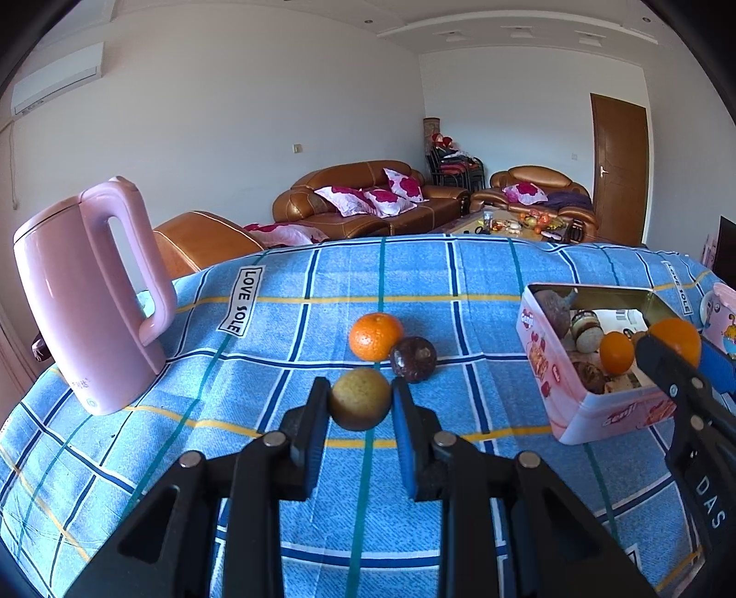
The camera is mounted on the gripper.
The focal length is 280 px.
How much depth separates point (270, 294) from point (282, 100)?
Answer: It's 66.6 inches farther away.
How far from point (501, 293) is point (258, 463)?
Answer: They're about 11.1 inches apart.
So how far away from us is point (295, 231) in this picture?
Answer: 52.8 inches from the camera.
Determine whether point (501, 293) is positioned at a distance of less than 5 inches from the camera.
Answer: No.
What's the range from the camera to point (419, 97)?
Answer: Point (419, 97) sits about 132.3 inches away.
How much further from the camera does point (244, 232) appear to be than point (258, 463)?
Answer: That's about 36.6 inches.
